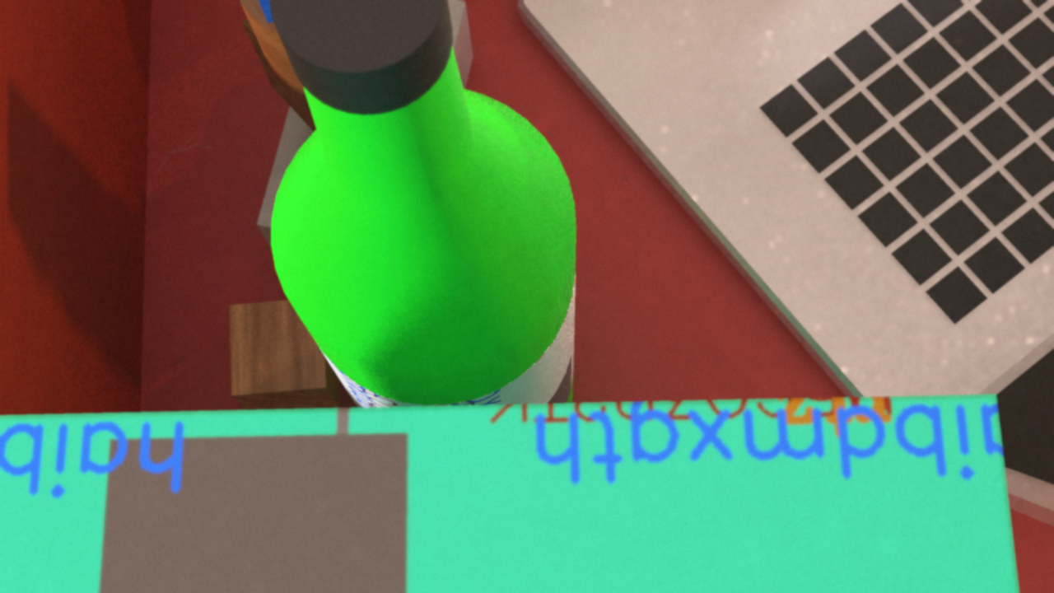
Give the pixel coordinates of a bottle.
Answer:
[421, 217]

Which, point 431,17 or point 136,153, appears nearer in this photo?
point 431,17

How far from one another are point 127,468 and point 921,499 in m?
0.117

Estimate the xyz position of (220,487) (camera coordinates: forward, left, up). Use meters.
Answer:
(0.206, 0.045, -0.028)

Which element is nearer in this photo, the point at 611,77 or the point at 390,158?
the point at 390,158

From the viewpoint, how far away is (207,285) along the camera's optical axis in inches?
21.25

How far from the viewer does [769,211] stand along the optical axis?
1.739 ft

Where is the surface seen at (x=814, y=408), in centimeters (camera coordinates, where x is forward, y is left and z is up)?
(20.7, -4.3, -1.7)

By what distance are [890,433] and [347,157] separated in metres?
0.120

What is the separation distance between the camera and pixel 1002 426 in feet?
1.566

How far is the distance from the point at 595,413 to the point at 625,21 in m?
0.371

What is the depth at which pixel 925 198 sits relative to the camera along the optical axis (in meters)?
0.529

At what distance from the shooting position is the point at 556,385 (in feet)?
1.398

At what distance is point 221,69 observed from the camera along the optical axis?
56.7 cm

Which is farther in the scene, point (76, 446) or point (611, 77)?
point (611, 77)

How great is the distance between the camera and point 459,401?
36.9 cm

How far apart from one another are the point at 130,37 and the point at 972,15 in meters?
0.331

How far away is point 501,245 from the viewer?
1.034 ft
